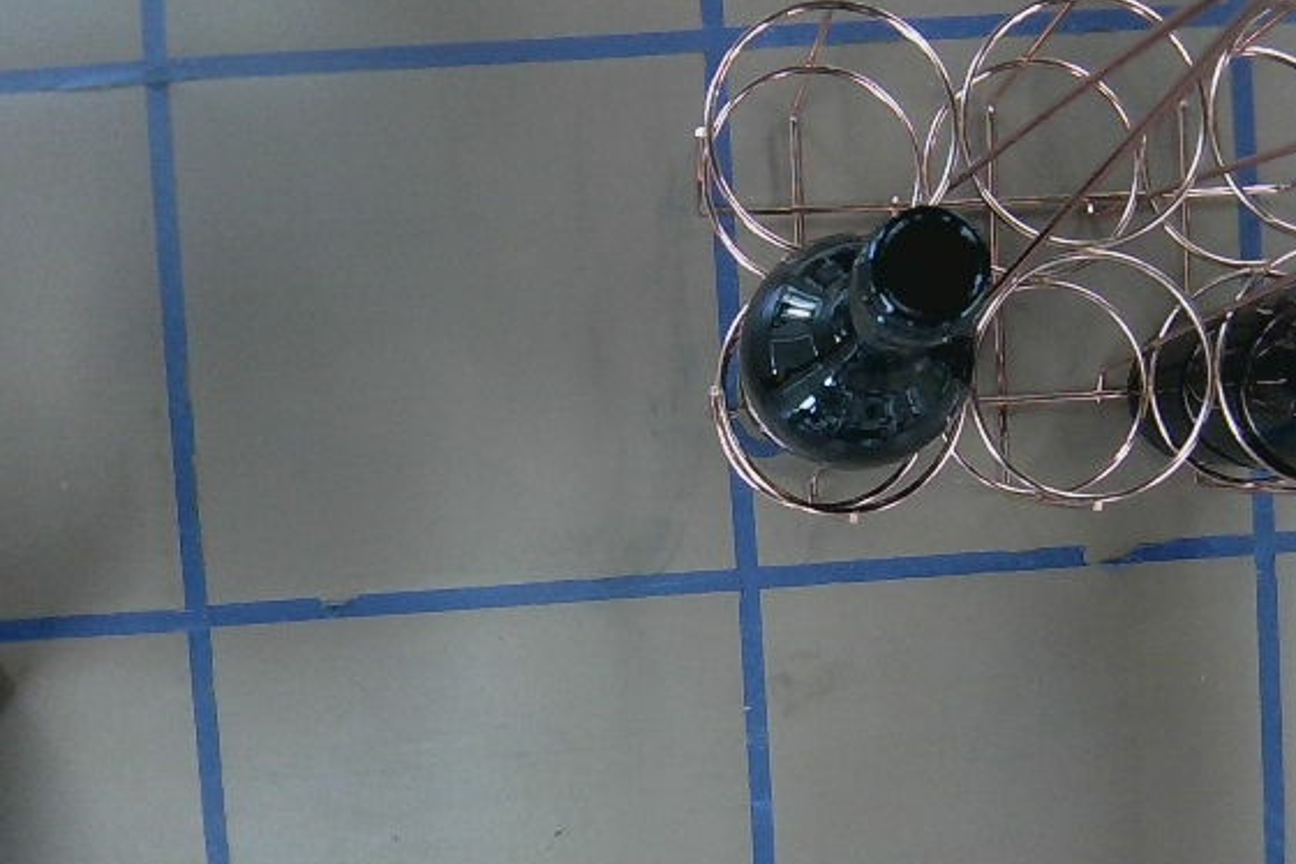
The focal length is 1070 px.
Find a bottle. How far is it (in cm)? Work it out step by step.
Pixel: (895, 391)
Opposite edges: (748, 311), (973, 353)
Size in the image = sqrt((973 - 748)**2 + (353 - 311)**2) = 229 px
True size ~ 6.9 cm
Distance from the camera = focal length * true size / size in the image = 1070 * 6.9 / 229 = 32.2 cm
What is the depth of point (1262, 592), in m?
0.487
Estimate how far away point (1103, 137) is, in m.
0.475
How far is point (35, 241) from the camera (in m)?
0.462
